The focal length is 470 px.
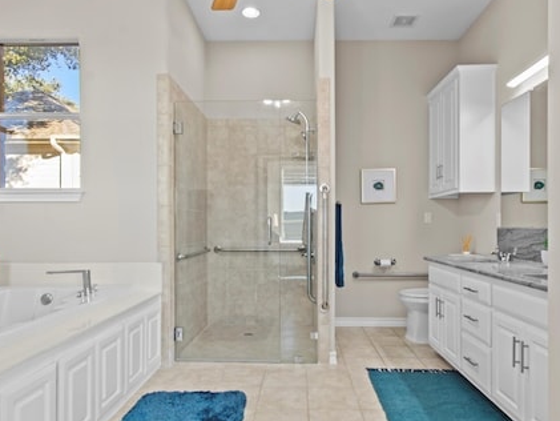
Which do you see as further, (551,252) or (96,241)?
(96,241)

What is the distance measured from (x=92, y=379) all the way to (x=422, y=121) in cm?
366

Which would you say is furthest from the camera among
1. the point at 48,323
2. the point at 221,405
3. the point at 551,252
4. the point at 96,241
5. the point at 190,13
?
the point at 190,13

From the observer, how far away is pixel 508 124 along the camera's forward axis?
3.44m

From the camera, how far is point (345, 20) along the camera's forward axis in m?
4.10

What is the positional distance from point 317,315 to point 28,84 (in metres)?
2.65

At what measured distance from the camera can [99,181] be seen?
3.24m

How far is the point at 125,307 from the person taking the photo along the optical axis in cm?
266

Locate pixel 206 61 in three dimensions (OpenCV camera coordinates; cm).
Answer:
(-73, -149, 469)

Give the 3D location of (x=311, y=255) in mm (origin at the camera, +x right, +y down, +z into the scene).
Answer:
(238, 329, 3451)

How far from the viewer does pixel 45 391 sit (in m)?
1.86

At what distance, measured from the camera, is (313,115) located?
3.51 meters

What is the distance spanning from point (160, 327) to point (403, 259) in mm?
2426

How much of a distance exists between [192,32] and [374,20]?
161 centimetres

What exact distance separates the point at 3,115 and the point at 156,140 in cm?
109

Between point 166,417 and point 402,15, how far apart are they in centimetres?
356

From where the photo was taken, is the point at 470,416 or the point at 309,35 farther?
the point at 309,35

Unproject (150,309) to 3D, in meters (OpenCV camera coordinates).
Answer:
(-0.85, 0.65, 3.11)

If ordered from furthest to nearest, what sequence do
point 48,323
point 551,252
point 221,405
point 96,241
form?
point 96,241
point 221,405
point 48,323
point 551,252

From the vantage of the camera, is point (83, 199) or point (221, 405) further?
point (83, 199)

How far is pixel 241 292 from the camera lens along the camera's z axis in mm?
3652

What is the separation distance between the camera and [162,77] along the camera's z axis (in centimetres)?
325

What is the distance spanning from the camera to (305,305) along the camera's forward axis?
3.53 m
